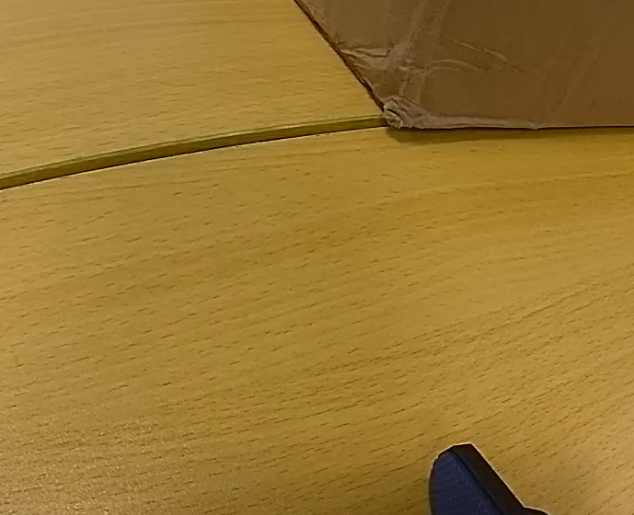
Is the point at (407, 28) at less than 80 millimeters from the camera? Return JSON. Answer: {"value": false}
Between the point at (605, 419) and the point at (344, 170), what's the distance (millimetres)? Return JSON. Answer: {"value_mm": 108}
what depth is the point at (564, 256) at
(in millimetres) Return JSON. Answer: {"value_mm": 170}
